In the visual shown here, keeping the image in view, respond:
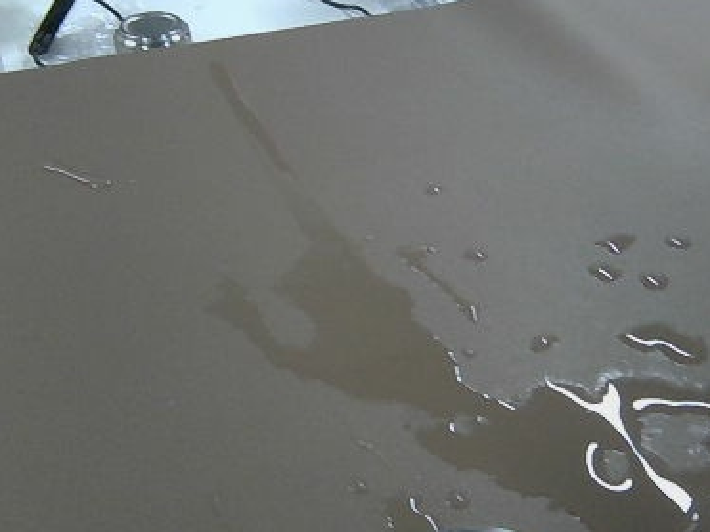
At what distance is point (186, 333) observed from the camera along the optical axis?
1.135 feet

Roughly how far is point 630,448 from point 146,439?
0.163 meters

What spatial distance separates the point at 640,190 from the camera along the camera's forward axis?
410 millimetres

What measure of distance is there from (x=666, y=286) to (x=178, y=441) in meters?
0.200

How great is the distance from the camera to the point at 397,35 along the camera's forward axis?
1.786 ft

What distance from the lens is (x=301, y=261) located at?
37.7 centimetres

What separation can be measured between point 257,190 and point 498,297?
0.130m

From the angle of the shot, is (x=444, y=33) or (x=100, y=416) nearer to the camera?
(x=100, y=416)

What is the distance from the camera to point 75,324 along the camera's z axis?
352 mm

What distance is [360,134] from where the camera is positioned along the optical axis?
0.454 m

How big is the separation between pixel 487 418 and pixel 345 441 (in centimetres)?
4.9

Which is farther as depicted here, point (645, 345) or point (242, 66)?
point (242, 66)

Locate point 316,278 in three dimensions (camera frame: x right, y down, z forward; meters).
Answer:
(-0.015, 0.005, 0.368)

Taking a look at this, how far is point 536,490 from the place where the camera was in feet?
0.930

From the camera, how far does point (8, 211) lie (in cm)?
41.0

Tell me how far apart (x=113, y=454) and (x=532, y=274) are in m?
0.176

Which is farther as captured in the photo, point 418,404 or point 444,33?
point 444,33

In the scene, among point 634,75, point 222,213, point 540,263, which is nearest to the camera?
point 540,263

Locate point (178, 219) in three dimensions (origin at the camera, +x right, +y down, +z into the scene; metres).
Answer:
(-0.078, -0.021, 0.403)

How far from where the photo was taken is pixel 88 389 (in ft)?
1.067

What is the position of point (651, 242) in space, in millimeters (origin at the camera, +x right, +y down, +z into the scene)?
(129, -10, 379)

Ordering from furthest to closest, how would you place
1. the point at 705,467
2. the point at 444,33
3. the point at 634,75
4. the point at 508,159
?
the point at 444,33, the point at 634,75, the point at 508,159, the point at 705,467

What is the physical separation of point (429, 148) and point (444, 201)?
0.046 metres
